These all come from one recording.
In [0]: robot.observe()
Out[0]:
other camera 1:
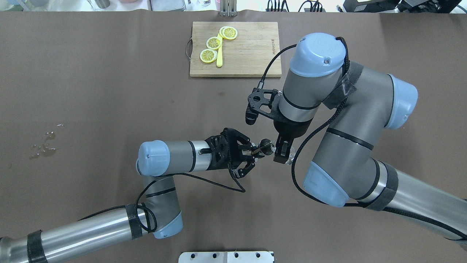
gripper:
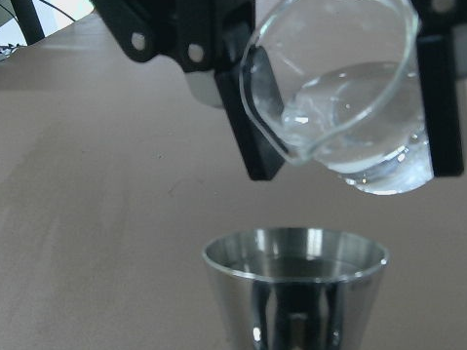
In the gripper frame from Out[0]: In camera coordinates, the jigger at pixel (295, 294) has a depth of 9.9 cm.
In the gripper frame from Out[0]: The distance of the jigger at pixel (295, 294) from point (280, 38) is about 7.0 cm.
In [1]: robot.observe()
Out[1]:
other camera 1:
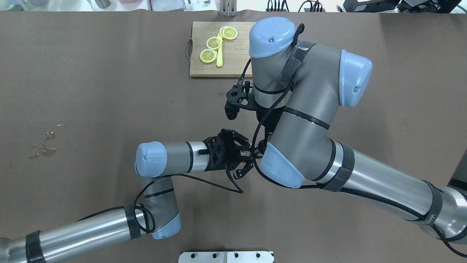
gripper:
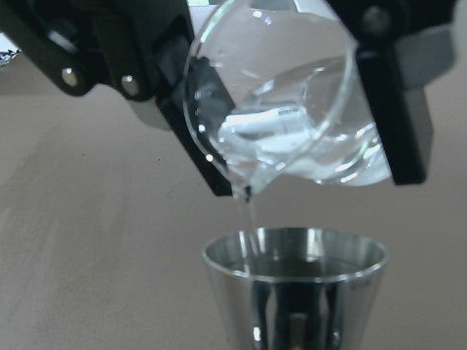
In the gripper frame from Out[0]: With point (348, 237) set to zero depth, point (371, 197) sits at 25.2 cm.
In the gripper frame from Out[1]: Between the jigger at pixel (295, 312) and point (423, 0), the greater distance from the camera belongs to the jigger at pixel (295, 312).
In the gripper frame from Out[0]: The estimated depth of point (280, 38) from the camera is 12.6 cm.
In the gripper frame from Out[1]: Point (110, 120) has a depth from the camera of 59.9 cm.
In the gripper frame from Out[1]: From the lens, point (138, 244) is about 37.4 cm away.
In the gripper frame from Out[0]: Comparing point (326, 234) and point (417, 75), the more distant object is point (326, 234).
